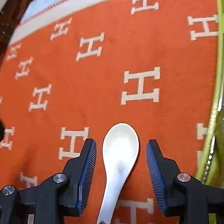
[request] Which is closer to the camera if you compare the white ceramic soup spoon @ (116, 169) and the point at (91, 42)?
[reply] white ceramic soup spoon @ (116, 169)
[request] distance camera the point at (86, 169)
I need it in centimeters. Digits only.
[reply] 9.2
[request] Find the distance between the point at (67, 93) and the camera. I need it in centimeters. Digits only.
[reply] 25.0
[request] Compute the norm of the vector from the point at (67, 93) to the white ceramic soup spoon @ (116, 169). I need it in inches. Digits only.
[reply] 5.2
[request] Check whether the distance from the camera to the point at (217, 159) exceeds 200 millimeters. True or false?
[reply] False.
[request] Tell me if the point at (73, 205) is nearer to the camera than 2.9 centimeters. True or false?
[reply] False.
